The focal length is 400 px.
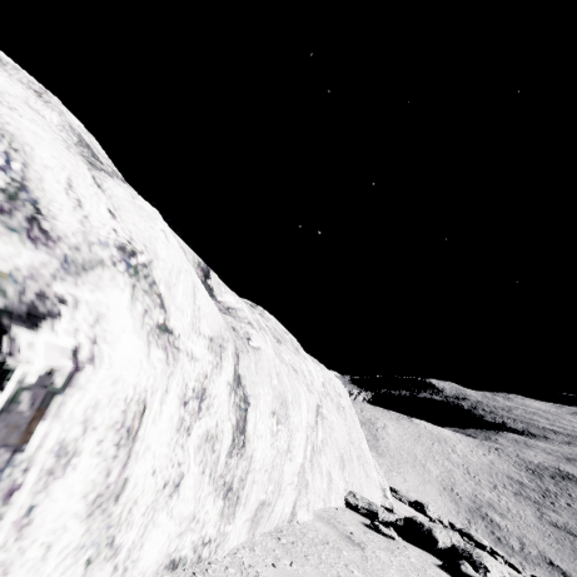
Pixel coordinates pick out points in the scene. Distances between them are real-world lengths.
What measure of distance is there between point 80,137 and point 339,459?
27.0 feet

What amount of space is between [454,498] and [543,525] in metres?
12.8

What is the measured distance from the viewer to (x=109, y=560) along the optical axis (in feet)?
7.72

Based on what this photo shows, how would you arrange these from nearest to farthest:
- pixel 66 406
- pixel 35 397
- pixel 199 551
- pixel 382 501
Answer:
pixel 35 397
pixel 66 406
pixel 199 551
pixel 382 501

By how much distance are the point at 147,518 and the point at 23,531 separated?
2.69 feet

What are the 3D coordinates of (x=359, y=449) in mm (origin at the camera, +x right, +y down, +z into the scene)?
(2065, 4461, 11566)

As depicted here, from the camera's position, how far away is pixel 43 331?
1.83 meters

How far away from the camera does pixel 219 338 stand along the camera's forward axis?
3553 mm

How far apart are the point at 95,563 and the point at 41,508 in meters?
0.55

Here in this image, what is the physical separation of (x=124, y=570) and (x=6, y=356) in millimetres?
1549

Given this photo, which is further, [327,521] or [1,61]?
[327,521]

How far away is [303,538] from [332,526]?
1.57 metres

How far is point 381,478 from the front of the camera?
14.1m

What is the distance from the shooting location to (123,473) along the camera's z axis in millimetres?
2259

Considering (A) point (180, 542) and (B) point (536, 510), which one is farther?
(B) point (536, 510)

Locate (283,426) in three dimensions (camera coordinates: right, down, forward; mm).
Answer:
(-25, 1489, 4617)

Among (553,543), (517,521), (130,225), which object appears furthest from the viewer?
(517,521)

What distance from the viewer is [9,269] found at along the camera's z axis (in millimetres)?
1825

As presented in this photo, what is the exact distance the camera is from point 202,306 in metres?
3.26

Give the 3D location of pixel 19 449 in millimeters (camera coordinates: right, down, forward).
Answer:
(-1044, 621, 1780)

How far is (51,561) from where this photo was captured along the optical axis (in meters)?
2.04

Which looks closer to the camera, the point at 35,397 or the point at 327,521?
the point at 35,397

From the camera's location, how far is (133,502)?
2.38 metres
